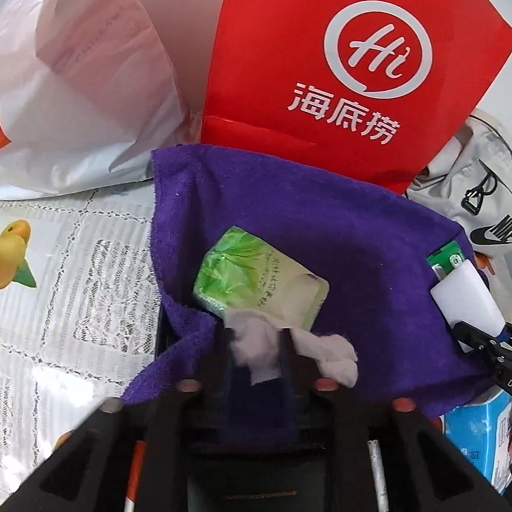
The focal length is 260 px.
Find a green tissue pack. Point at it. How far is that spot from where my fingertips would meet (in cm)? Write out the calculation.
Where the fingertips would meet: pixel (255, 337), depth ≈ 13.1 cm
Green tissue pack: pixel (242, 273), depth ≈ 15.3 cm
Ahead = object depth − fingertip depth = 15.3 − 13.1 = 2.2 cm
Right of the fingertips ≈ -0.8 cm
Down from the fingertips ≈ -3.3 cm
Distance = √(ahead² + right² + down²) = √(2.2² + (-0.8)² + (-3.3)²) = 4.0 cm
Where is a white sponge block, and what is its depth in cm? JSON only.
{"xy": [463, 298], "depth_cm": 18.1}
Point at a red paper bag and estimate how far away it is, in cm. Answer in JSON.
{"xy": [356, 79], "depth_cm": 13.9}
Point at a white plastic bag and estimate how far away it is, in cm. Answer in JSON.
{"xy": [77, 117], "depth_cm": 10.2}
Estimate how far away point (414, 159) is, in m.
0.198
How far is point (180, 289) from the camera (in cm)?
13.6
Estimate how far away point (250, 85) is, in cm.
15.6
